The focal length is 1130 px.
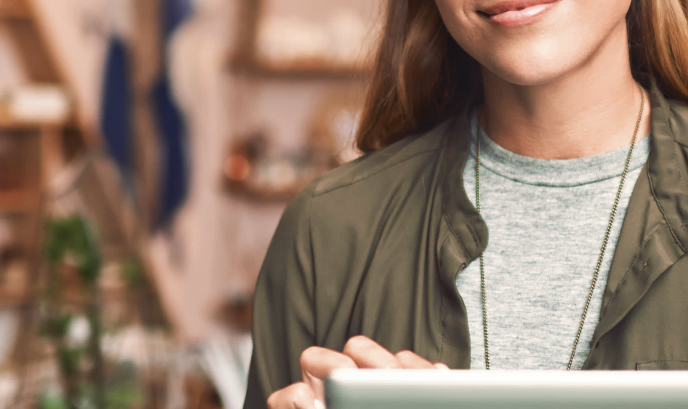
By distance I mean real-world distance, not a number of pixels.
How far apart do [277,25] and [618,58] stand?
3744 mm

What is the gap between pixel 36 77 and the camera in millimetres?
4388

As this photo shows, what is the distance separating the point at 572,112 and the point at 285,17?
402cm

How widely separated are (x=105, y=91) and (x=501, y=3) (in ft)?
12.0

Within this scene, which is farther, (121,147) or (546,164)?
(121,147)

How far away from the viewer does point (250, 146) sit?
4.89m

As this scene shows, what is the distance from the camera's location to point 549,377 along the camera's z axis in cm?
77

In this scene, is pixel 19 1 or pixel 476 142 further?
pixel 19 1

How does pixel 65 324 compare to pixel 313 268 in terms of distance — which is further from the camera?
pixel 65 324

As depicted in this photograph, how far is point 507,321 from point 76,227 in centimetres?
109

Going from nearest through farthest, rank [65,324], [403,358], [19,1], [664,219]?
[403,358]
[664,219]
[65,324]
[19,1]

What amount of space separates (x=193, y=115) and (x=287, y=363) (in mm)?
3747

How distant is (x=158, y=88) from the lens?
464 centimetres

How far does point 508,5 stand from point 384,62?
0.90 ft

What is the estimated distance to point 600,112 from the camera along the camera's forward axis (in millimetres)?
1165

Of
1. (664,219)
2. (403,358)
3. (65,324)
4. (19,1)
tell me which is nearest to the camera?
(403,358)

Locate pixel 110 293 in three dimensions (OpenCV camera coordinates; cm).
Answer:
(-45, 17, 218)

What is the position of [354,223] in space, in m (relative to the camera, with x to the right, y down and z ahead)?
(0.01, 0.02, 1.21)

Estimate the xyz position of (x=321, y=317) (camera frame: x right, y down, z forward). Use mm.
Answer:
(-24, 116, 1186)

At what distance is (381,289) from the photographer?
1178 millimetres

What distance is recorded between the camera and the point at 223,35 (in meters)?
4.91

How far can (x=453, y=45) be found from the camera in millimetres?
1292

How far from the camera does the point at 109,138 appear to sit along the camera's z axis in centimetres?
452
